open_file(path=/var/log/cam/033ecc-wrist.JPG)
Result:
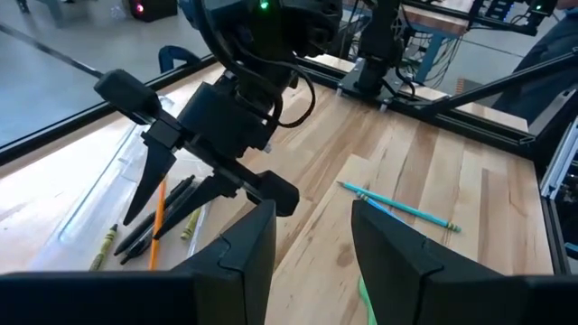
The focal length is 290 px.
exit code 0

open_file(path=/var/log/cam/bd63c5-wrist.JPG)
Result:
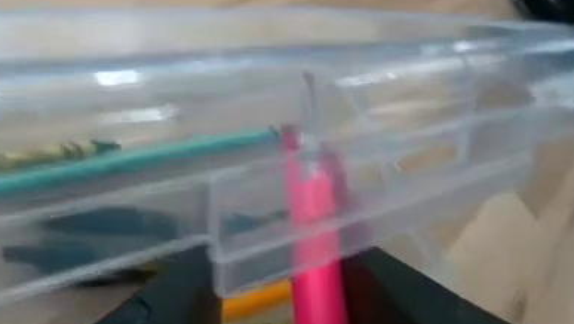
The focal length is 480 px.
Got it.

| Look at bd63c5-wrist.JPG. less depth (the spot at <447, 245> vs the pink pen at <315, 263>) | pink pen at <315, 263> |
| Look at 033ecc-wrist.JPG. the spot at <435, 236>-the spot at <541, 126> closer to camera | spot at <435, 236> |
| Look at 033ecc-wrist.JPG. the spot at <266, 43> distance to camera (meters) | 0.23 |
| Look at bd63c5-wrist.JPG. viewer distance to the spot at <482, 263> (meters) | 0.27 |
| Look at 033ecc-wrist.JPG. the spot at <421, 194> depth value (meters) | 0.47 |
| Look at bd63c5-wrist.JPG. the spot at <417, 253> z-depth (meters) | 0.25 |
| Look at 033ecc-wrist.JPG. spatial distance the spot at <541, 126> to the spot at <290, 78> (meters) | 0.56 |
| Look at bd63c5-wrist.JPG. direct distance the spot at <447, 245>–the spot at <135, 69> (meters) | 0.19 |
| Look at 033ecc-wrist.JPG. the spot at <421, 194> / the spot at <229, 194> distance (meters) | 0.34 |
